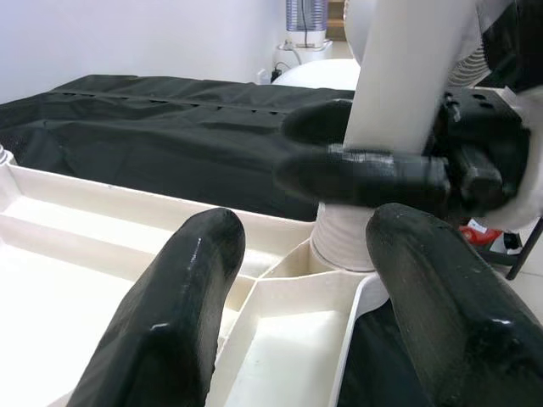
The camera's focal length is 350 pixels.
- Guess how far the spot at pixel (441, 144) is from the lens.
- 14.8 cm
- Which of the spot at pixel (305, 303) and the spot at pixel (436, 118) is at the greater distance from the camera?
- The spot at pixel (305, 303)
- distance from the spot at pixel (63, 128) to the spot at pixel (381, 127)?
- 42.8 cm
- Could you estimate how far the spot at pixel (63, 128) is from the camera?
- 43.0 cm
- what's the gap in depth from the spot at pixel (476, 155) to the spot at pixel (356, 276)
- 4.1 cm
